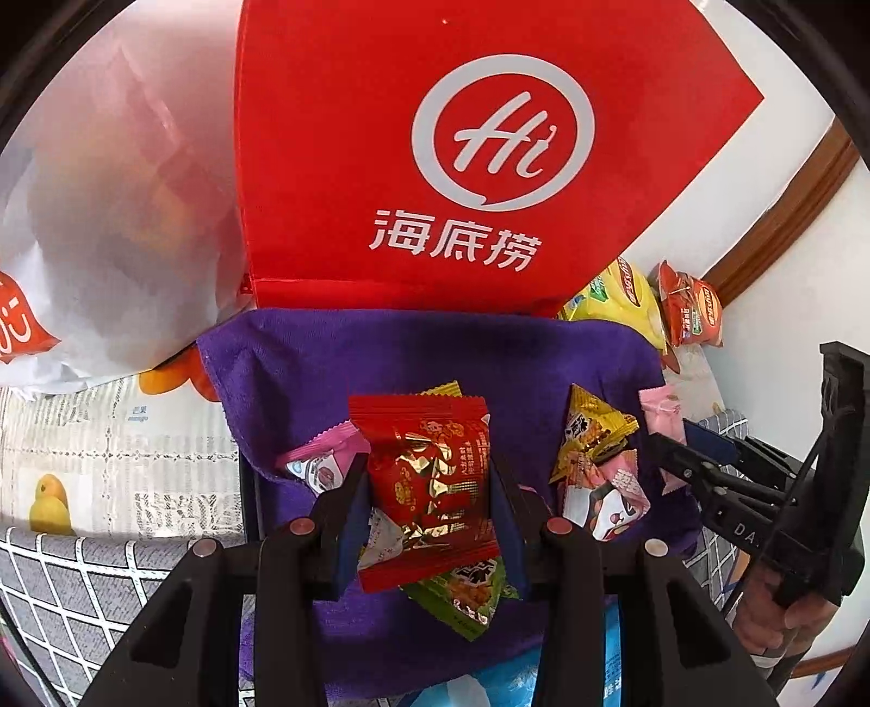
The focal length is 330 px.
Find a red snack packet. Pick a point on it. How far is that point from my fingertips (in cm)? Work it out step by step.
Where the fingertips would meet: pixel (427, 464), depth ≈ 13.1 cm
Red snack packet: pixel (430, 442), depth ≈ 10.2 cm
Forward = object depth - fingertip depth = 10.2 - 13.1 = -2.9 cm
Right of the fingertips ≈ 0.1 cm
Down from the fingertips ≈ -1.5 cm
Straight-line distance = sqrt(forward^2 + right^2 + down^2) = sqrt((-2.9)^2 + 0.1^2 + (-1.5)^2) = 3.3 cm
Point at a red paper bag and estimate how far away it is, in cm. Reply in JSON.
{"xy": [439, 153], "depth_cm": 11.9}
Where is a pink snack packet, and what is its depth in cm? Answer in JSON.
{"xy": [663, 413], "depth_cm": 17.6}
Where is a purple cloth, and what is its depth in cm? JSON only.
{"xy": [285, 371], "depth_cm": 18.1}
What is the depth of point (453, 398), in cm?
12.5
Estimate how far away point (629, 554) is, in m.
0.065
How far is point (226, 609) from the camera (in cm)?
5.1
